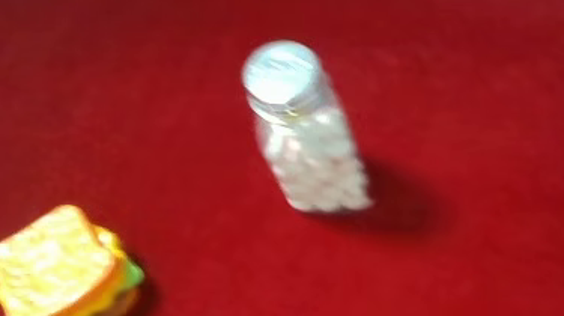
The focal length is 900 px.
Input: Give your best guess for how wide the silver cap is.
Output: 3.1 cm
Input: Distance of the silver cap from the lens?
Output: 36.2 cm
